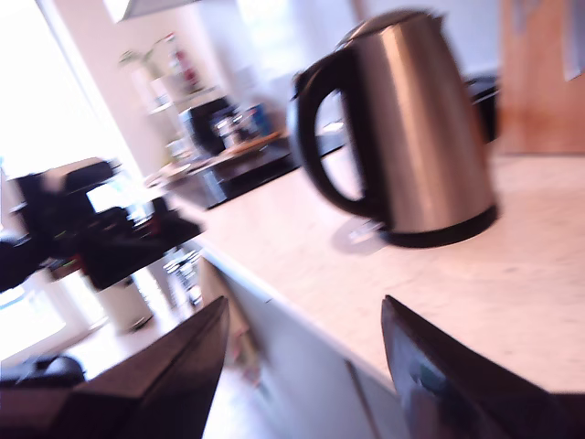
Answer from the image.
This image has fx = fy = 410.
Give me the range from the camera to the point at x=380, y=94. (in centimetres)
Maybe 43.6 cm.
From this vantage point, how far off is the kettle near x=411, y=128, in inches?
Looks like 17.3 in.
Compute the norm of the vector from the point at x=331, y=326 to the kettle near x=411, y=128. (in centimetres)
Best guess: 22.2 cm.
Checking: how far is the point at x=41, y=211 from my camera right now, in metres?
About 0.458 m from the camera.
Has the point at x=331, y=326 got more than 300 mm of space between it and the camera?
Yes
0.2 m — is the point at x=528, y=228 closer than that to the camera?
No
